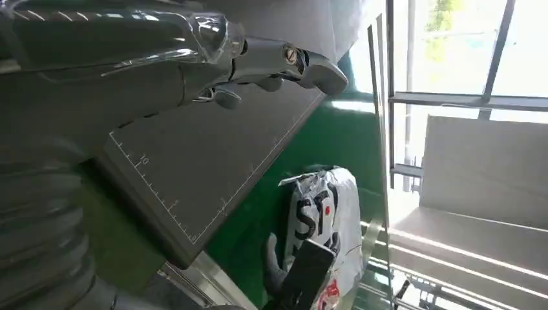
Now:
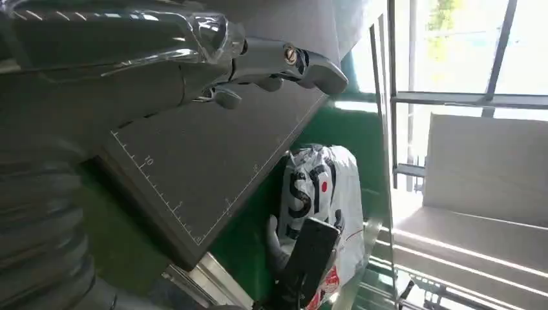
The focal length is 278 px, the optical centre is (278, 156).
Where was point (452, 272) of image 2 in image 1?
[447, 273]
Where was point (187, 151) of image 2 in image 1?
[183, 150]
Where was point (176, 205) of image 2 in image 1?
[171, 204]
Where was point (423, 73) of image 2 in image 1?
[421, 74]
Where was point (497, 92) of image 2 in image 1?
[494, 93]
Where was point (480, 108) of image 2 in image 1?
[477, 110]
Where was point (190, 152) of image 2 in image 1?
[186, 152]
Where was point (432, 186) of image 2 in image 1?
[429, 186]
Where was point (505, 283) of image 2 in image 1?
[499, 283]
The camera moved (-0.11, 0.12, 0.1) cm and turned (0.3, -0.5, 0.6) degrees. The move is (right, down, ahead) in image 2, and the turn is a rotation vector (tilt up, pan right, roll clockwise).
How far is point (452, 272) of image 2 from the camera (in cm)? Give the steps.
Same point in image 1: (447, 273)
Lens distortion: small
Without the rotation = (447, 273) rotated by (-0.3, 0.5, -0.6) degrees = (452, 274)
Disparity in y = 274 − 272 = 2 px, too small to triangulate
Depth by eye ≈ 332.7 cm
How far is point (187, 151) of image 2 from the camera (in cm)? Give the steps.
Same point in image 1: (183, 150)
Lens distortion: small
Without the rotation = (183, 150) rotated by (-0.3, 0.5, -0.6) degrees = (186, 152)
Disparity in x = 186 − 187 = -1 px, too small to triangulate
Depth by eye ≈ 20.3 cm
